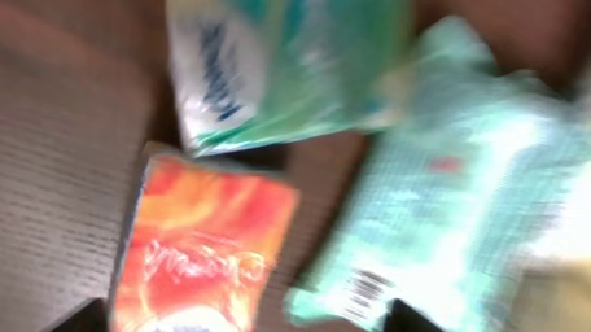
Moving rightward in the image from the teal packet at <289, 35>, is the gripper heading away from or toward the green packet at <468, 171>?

toward

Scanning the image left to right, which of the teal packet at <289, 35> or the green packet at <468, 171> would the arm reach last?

the green packet

